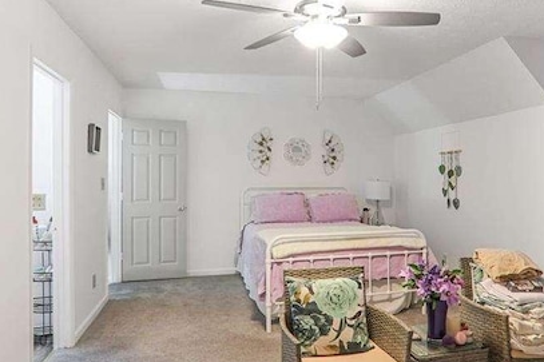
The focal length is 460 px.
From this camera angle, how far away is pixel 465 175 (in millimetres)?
4688

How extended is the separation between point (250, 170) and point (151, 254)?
1593 millimetres

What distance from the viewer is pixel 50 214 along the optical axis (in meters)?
3.94

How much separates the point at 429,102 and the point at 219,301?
3.13m

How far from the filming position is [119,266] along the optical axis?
5.66 meters

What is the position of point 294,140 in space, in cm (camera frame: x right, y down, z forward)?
(32, -55, 618)

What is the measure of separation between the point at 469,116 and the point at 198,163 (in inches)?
132

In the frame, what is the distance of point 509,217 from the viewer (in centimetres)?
396

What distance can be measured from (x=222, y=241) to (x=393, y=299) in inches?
105

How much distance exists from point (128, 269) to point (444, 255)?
12.2ft

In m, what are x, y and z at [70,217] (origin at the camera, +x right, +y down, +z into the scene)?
(-1.43, 0.26, 3.48)

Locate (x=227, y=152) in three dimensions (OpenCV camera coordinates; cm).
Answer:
(-56, -37, 606)

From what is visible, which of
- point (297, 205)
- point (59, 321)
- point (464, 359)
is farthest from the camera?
point (297, 205)

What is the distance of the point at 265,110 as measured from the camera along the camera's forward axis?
612 centimetres

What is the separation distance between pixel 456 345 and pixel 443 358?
0.14 m

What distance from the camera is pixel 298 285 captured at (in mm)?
2340

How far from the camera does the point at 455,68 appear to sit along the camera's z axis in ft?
13.5

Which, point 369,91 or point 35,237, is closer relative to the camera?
point 35,237

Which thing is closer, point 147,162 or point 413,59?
point 413,59

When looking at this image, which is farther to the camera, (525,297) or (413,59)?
(413,59)

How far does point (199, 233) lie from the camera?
5.99m

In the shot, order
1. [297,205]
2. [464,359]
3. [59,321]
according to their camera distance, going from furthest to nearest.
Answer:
1. [297,205]
2. [59,321]
3. [464,359]

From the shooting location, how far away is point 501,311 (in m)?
2.28
